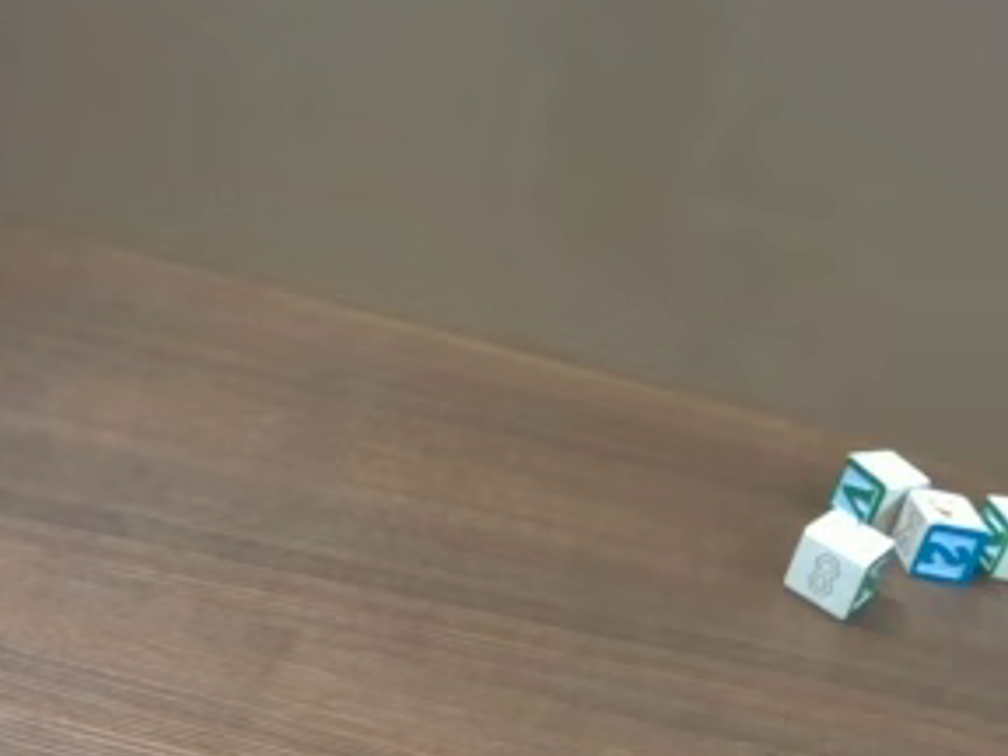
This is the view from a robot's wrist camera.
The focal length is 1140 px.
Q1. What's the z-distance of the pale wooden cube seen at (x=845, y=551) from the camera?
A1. The depth is 18.2 inches.

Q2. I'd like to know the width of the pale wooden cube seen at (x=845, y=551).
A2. Looks like 1.4 inches.

